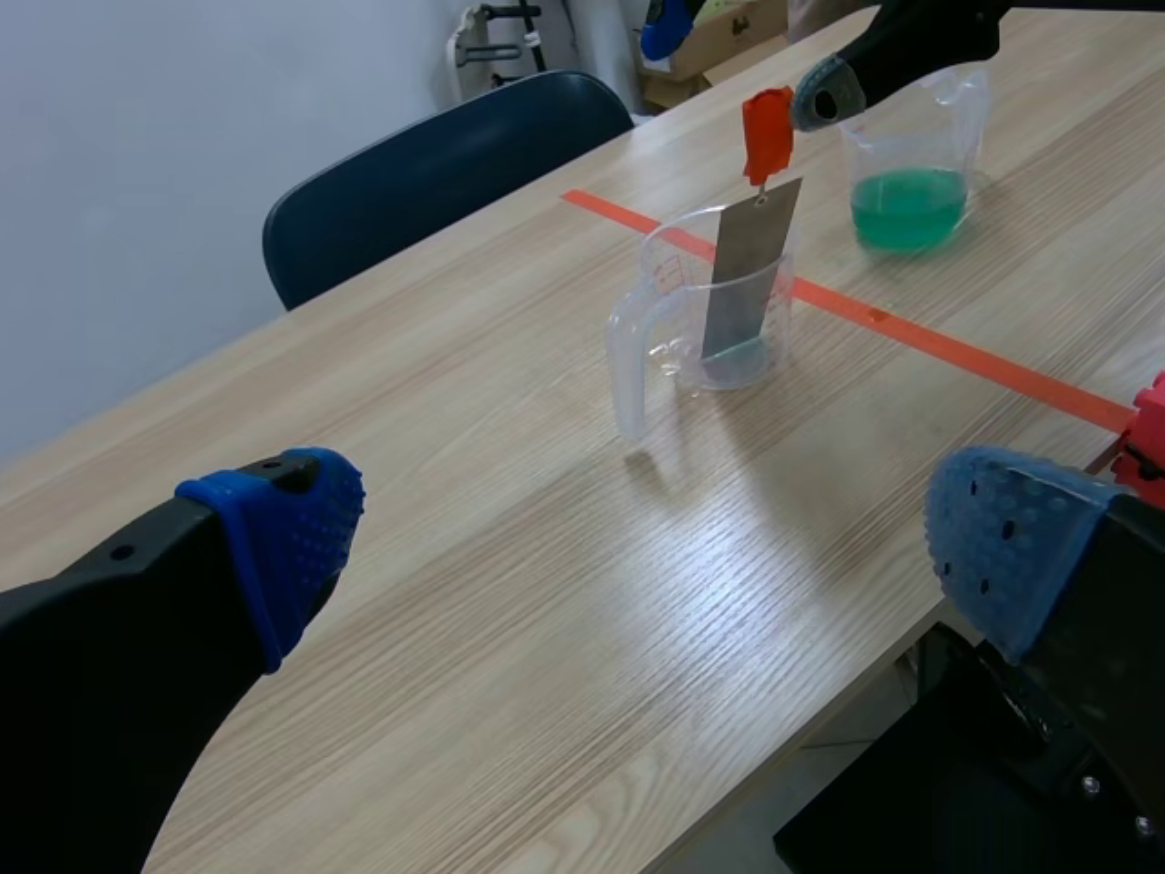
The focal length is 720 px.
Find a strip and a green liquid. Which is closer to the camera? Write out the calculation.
Strip: at (972, 359), depth ~ 41.1 cm
Green liquid: at (907, 210), depth ~ 48.2 cm
Comparison: 41.1 < 48.2
Answer: strip
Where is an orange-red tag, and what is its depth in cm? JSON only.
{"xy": [767, 110], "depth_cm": 32.0}
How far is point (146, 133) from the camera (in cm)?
96.3
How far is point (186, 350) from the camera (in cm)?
94.6
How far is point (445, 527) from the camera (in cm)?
42.4
